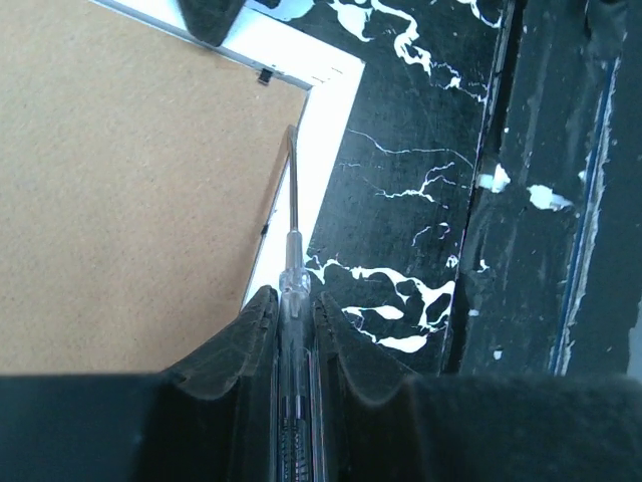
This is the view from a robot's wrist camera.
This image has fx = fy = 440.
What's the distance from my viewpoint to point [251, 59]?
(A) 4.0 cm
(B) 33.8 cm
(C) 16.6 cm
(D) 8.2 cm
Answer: C
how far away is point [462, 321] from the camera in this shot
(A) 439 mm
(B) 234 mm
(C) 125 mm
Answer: B
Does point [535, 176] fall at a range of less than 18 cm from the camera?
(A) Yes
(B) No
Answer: B
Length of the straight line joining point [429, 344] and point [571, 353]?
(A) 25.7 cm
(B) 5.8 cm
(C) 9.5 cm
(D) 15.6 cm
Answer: C
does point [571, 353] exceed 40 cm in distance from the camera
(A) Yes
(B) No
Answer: B
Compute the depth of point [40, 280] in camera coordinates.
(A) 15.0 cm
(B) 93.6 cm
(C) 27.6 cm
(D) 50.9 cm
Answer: A
